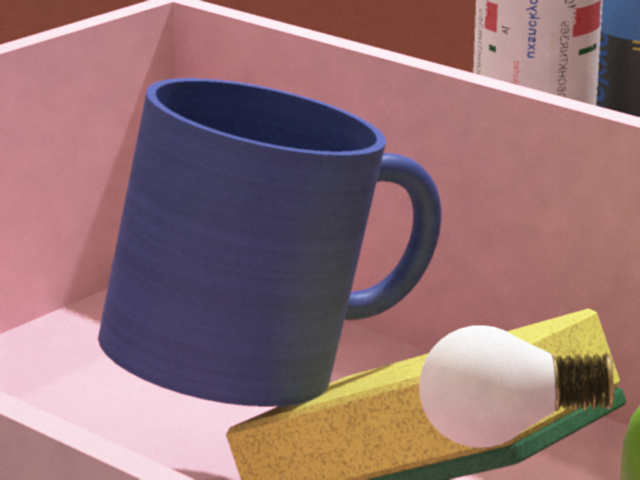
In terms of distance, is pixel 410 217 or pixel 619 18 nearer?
pixel 410 217

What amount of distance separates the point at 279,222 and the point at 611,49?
30.8 cm

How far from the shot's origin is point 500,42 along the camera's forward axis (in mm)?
870

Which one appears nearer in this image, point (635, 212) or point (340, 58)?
point (635, 212)

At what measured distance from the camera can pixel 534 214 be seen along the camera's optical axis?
77.6 cm

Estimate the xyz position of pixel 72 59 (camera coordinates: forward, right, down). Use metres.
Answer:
(0.835, -0.099, -0.072)

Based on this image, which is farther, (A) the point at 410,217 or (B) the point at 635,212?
(A) the point at 410,217

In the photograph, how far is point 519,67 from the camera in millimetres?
869

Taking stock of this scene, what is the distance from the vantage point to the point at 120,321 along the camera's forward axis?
0.680m

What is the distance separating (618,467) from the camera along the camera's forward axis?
0.747 m

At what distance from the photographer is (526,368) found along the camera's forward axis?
59.7 cm

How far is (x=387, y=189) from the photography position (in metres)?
0.822

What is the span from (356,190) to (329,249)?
2.1 cm

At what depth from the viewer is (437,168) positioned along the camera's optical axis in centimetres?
80.1

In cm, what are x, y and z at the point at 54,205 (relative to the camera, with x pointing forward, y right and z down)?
(84.9, -10.8, -1.4)

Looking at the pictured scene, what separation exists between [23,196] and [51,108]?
37 millimetres

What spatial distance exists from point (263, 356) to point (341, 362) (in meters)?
0.158
